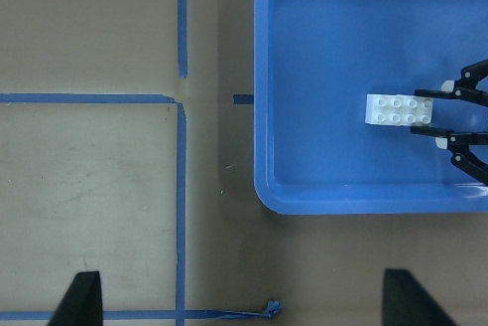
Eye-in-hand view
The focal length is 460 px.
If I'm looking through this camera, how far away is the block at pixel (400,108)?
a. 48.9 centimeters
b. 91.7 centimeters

a. 48.9 centimeters

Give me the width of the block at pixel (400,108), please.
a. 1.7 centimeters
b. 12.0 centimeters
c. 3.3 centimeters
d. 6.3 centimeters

c. 3.3 centimeters

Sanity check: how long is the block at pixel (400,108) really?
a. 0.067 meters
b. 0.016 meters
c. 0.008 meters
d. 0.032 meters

a. 0.067 meters

